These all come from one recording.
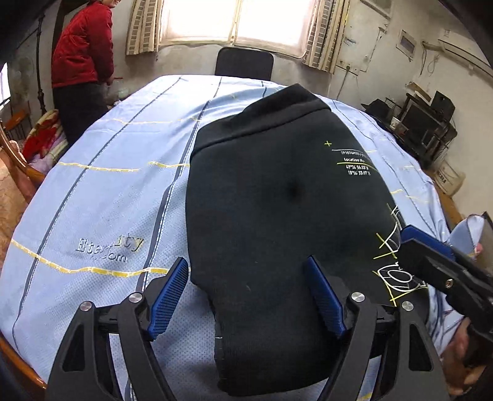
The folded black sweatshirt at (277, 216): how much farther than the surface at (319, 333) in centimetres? 4.9 centimeters
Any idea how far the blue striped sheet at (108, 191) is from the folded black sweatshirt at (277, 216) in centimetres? 18.3 centimeters
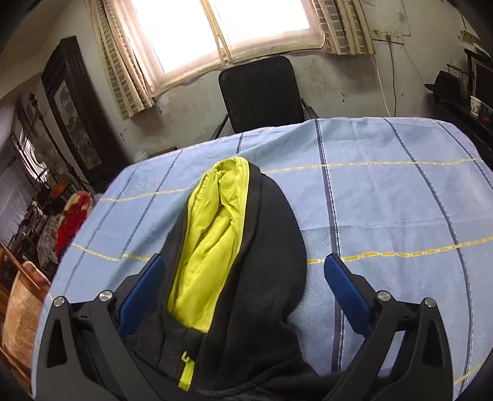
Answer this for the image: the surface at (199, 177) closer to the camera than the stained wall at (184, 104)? yes
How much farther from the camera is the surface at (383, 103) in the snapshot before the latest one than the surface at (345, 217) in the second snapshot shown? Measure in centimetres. 90.4 centimeters
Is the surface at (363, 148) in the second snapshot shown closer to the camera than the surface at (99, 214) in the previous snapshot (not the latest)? no
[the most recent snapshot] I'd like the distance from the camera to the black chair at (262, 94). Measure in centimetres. 93.7 centimeters
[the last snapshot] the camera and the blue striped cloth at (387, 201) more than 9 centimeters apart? yes
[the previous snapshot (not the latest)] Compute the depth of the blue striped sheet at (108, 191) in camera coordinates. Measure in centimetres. 17.1 centimeters
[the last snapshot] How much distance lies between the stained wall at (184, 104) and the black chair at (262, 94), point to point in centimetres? 51.0 centimeters
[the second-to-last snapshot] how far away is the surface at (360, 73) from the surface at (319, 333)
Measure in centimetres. 188.5 centimeters
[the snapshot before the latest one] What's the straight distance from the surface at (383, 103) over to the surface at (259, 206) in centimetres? 174.4 centimeters
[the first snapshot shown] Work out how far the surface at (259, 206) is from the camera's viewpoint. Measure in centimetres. 12.9 centimeters
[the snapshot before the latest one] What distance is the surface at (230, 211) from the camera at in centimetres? 12.6 centimeters
